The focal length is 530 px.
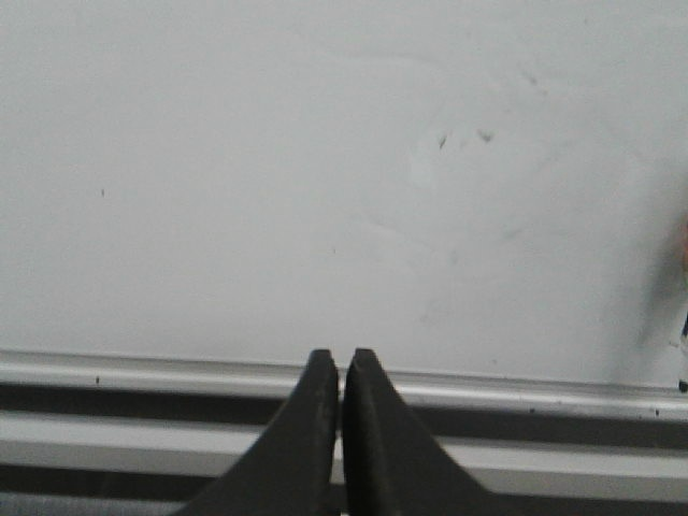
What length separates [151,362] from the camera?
268mm

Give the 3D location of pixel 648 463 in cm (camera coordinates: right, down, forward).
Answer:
(16.6, 12.4, 29.2)

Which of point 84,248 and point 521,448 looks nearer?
point 84,248

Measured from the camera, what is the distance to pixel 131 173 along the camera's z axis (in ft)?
0.74

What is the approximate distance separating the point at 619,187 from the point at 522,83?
0.06 metres

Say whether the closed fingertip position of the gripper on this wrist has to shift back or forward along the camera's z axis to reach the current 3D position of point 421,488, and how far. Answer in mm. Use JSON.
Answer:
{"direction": "back", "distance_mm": 50}

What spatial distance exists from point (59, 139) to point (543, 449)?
28.6 cm

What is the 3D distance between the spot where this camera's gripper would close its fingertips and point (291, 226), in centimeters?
12.7

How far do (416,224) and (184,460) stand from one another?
0.18 metres

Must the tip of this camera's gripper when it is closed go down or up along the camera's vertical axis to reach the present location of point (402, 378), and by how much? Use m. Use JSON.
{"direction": "down", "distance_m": 0.039}

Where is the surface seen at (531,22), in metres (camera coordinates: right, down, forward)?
(0.070, -0.080, 0.200)

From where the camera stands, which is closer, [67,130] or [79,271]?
[67,130]

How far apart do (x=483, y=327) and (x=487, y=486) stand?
10.4 cm

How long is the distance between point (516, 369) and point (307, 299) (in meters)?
0.11

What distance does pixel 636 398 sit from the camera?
270mm

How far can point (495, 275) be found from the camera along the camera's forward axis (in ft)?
0.80

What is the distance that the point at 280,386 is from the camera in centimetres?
26.9

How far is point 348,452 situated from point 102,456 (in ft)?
0.79

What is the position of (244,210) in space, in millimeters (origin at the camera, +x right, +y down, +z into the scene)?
(-44, -12, 233)

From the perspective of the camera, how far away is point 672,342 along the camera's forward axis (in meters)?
0.26

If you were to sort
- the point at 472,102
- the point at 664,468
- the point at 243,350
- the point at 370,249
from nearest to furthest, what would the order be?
the point at 472,102
the point at 370,249
the point at 243,350
the point at 664,468

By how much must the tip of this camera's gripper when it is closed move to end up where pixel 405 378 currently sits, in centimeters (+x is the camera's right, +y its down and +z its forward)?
(3.1, 3.9, 15.3)

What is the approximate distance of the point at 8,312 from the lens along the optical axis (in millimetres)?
256

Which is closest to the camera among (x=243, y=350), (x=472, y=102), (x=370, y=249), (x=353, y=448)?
(x=353, y=448)

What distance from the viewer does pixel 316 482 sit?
6.7 cm

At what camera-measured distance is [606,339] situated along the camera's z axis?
25.7 cm

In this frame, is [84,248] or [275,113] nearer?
[275,113]
